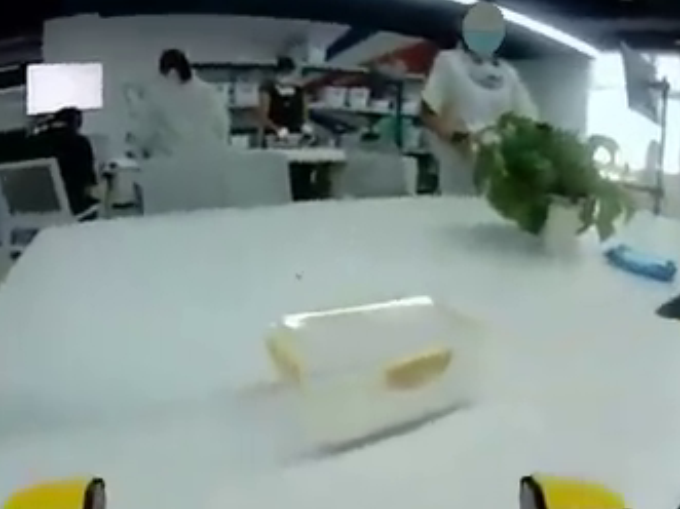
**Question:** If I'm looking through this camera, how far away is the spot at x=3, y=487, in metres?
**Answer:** 0.219 metres

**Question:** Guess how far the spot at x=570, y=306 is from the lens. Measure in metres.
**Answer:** 0.609 metres

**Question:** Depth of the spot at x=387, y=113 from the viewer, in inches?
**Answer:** 183.2 inches

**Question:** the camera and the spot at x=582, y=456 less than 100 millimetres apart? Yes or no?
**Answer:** no

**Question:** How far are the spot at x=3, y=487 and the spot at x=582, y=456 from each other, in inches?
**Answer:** 18.4 inches

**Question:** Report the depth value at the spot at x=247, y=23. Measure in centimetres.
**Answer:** 453.7 centimetres

